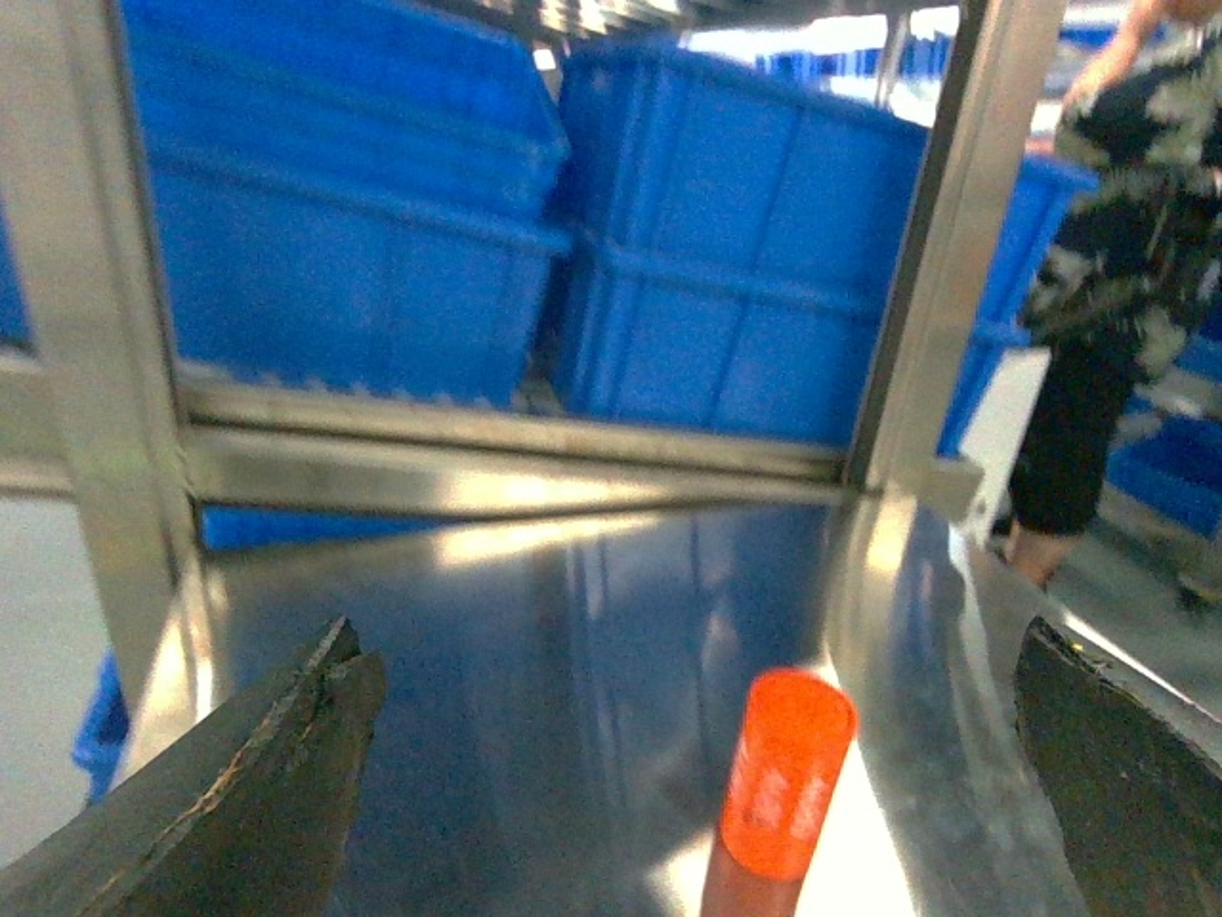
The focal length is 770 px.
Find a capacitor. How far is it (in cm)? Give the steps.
Position in the image: (789, 772)
Endpoints: (725, 786), (828, 810)
Size in the image = √((828 − 725)² + (810 − 786)²) = 106 px
Actual size ≈ 4.6 cm
Depth = focal length × actual size / size in the image = 770 × 4.6 / 106 = 33.4 cm
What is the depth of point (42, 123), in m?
0.41
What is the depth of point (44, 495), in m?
0.52
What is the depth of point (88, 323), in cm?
46.3
